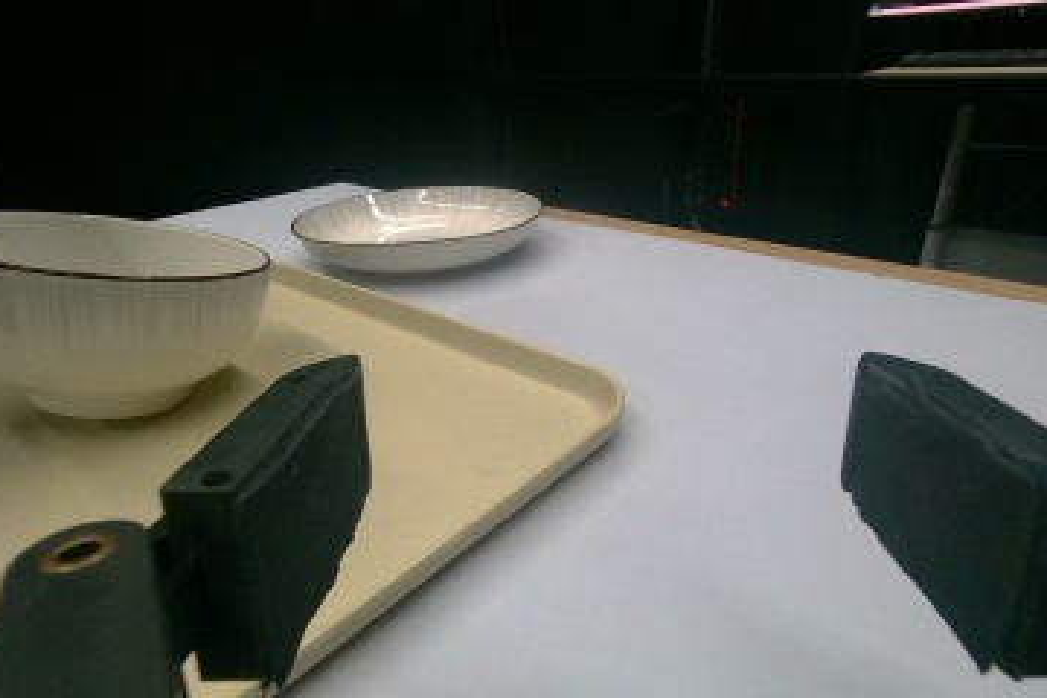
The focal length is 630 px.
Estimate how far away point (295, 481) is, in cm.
7.1
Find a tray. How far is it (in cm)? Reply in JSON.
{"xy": [443, 394], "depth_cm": 26.8}
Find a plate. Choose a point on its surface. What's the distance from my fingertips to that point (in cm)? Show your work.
Where the fingertips would meet: at (598, 397), depth ≈ 11.2 cm
Plate: at (417, 225), depth ≈ 51.2 cm
Forward = object depth - fingertip depth = 51.2 - 11.2 = 40.0 cm
Right of the fingertips ≈ -11.4 cm
Down from the fingertips ≈ -11.0 cm
Distance = sqrt(forward^2 + right^2 + down^2) = sqrt(40.0^2 + (-11.4)^2 + (-11.0)^2) = 43.0 cm
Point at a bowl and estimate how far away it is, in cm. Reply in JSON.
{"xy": [94, 330], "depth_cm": 21.7}
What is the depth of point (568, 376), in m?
0.266
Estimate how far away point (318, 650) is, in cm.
14.5
